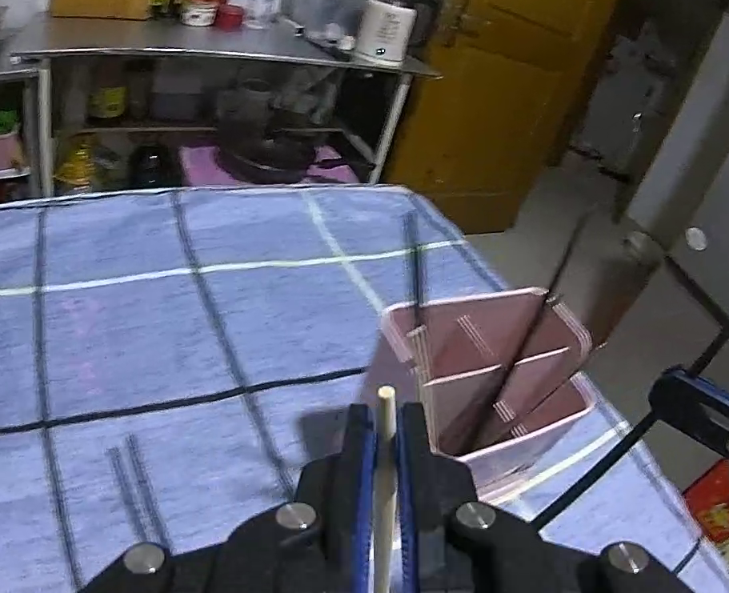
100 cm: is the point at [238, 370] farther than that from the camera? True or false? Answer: false
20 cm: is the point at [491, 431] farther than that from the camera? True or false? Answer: true
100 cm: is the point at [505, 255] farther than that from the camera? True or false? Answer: true
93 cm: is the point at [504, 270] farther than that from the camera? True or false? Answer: true
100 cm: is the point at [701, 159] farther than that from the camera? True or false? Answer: true
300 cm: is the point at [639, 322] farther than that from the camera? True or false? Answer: false
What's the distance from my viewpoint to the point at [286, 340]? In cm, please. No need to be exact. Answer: About 43 cm from the camera.
